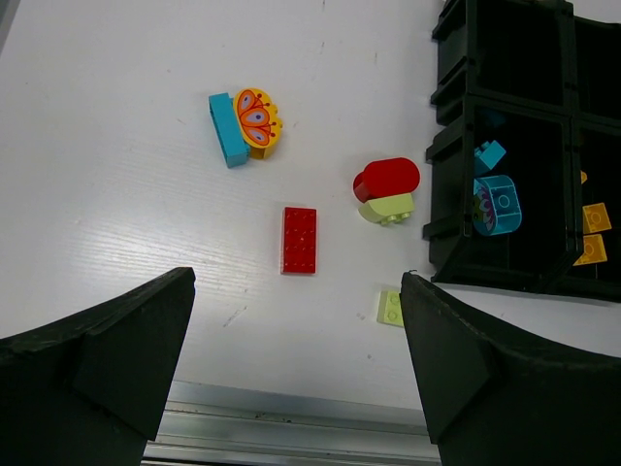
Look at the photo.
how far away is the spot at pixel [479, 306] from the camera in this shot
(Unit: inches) ~16.3 in.
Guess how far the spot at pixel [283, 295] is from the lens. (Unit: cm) ~37.4 cm.
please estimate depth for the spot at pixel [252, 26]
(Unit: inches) ~16.4 in.
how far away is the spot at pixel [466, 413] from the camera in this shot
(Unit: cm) ~8.6 cm.
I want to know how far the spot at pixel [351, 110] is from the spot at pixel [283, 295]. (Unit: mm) ~216 mm.
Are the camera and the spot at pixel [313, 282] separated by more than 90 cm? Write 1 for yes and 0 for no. 0
